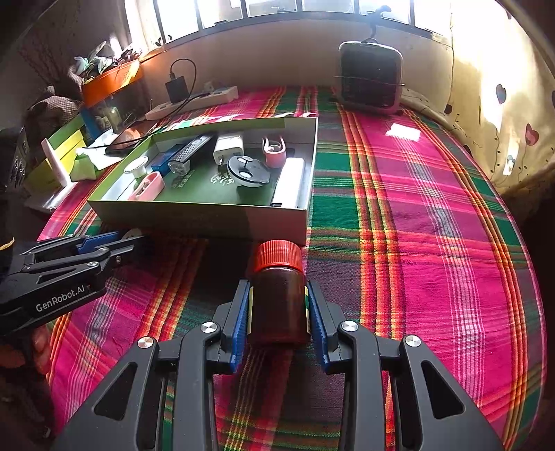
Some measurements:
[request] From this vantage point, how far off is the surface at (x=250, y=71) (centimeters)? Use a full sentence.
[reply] From where the picture was taken, the surface at (x=250, y=71) is about 45.0 cm away.
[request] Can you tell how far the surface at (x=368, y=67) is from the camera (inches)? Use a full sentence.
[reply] The surface at (x=368, y=67) sits 9.7 in from the camera.
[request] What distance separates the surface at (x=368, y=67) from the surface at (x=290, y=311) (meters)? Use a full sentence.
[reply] The Euclidean distance from the surface at (x=368, y=67) to the surface at (x=290, y=311) measures 0.371 m.
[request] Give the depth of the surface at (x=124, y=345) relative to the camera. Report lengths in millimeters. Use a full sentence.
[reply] In camera coordinates, the surface at (x=124, y=345) has a depth of 110 mm.
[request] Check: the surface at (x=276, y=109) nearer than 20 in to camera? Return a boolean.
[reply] true
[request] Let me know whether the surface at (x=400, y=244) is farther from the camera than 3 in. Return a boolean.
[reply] true
